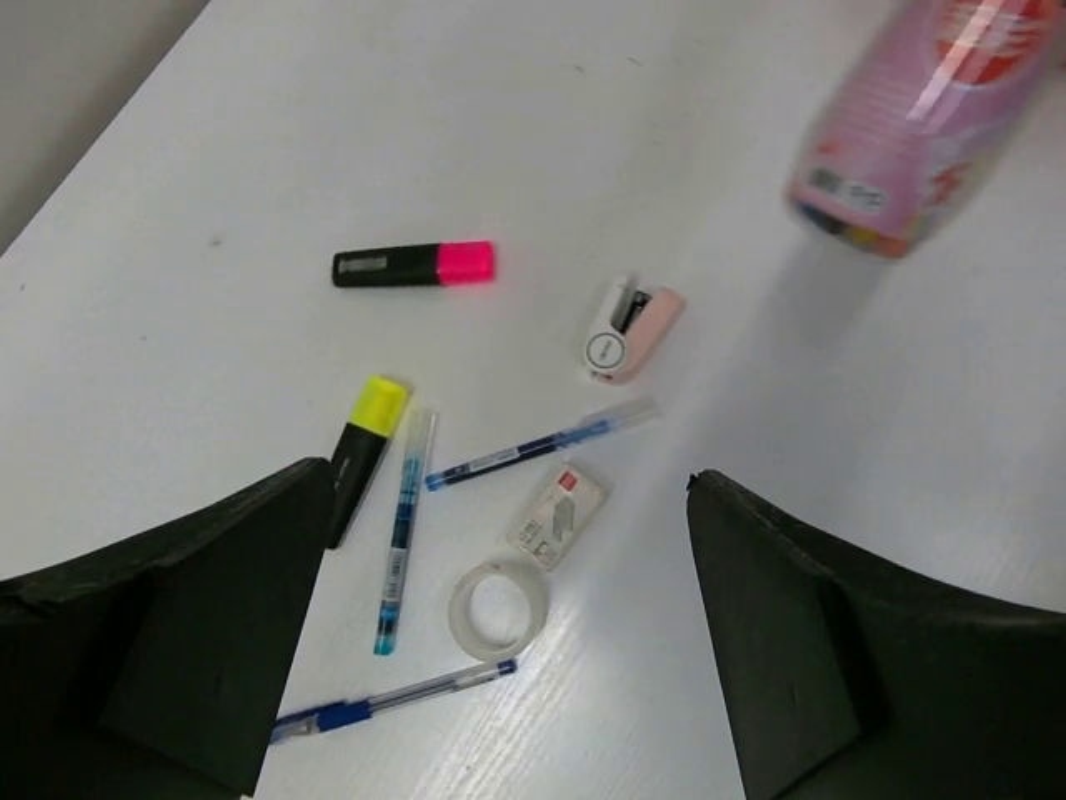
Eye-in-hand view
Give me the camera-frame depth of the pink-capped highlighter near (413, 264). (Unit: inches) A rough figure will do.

16

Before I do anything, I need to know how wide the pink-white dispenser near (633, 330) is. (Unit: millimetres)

38

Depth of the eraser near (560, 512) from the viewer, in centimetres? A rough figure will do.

36

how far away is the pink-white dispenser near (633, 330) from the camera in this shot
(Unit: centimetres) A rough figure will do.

37

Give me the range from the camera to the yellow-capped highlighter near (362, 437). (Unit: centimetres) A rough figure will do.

39

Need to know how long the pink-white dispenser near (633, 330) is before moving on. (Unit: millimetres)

62

